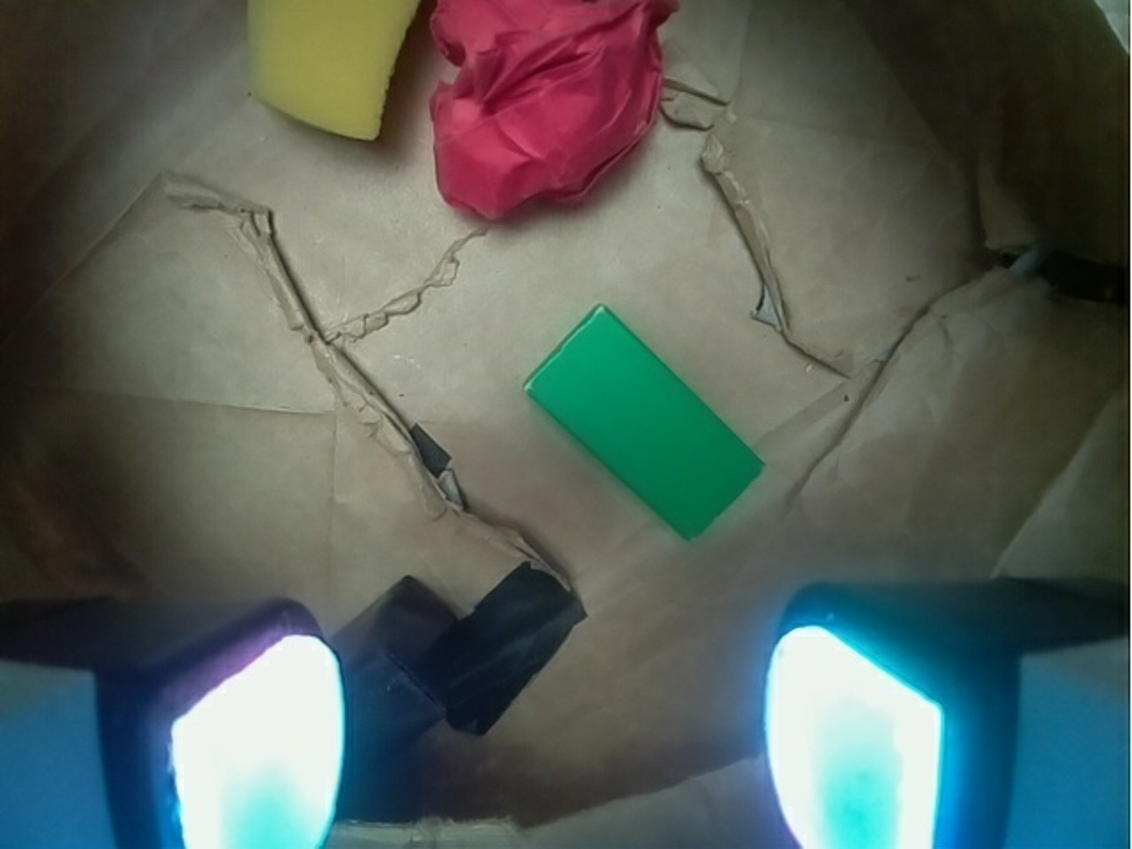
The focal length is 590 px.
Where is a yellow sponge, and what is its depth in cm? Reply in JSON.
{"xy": [336, 53], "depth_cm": 11.5}
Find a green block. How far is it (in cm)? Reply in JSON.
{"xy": [644, 421], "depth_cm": 14.8}
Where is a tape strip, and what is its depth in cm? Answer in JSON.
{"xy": [517, 634], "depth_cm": 16.7}
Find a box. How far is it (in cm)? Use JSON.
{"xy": [391, 660], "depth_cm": 12.9}
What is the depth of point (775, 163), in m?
0.146
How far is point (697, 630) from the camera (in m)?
0.165
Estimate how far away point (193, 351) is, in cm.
15.3
